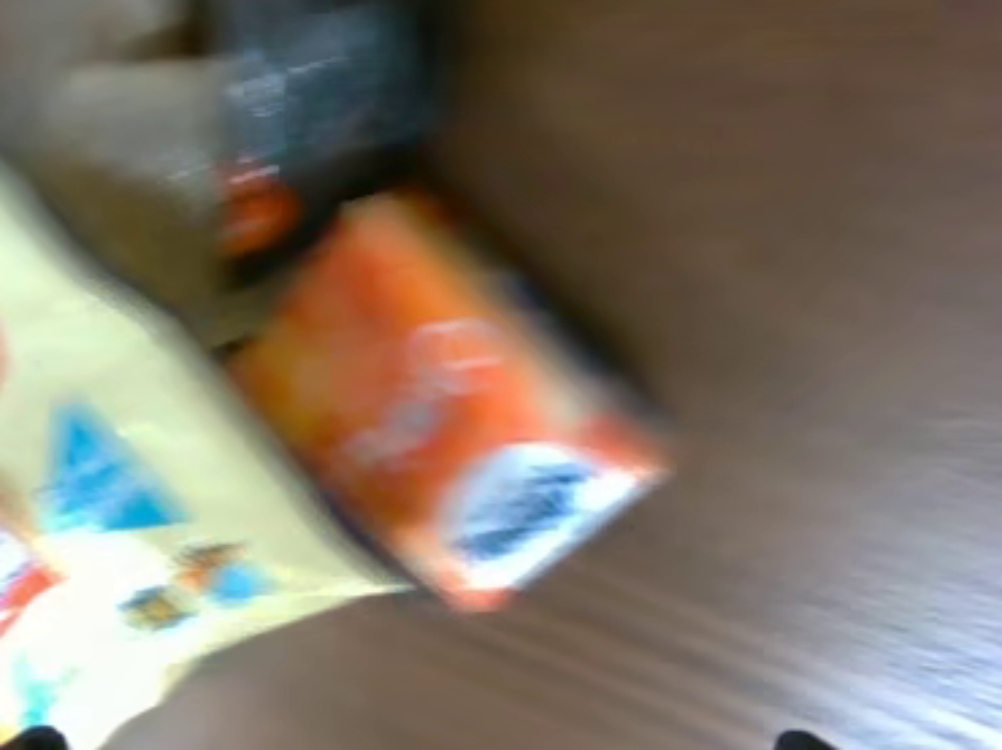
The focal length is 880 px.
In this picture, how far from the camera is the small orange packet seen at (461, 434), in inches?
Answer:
~7 inches
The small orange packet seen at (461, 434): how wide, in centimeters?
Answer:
~7 centimeters
